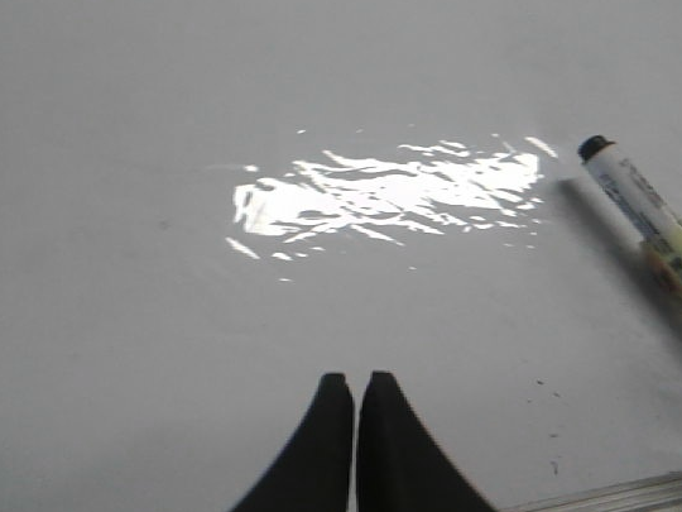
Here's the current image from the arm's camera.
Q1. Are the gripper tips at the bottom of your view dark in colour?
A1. Yes, they're dark.

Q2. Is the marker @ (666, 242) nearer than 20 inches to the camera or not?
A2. yes

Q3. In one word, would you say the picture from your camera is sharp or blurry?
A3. Blurry

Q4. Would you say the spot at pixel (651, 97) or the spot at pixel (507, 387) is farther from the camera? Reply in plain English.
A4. I think the spot at pixel (651, 97).

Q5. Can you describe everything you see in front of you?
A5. I see a smooth, pale grey surface with a bright, streaky patch of reflected light across its upper middle. A white marker with a black end is at the right edge, partly cut off, and there are a few small dark marks near the lower right. The dark tips of my gripper show at the bottom.

